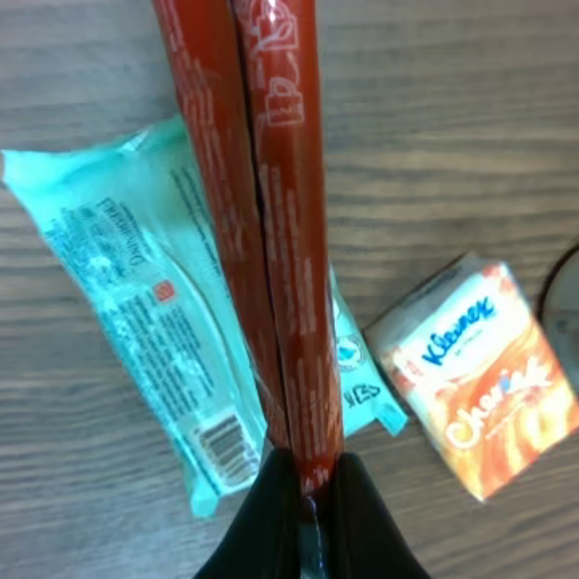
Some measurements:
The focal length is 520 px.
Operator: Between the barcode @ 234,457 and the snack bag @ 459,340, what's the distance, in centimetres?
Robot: 8.1 centimetres
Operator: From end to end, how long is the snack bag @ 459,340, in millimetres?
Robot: 76 millimetres
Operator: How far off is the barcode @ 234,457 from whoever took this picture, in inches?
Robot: 6.4 inches
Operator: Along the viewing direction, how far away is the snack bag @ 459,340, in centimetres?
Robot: 17.1 centimetres
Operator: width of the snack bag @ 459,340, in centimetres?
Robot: 5.0 centimetres
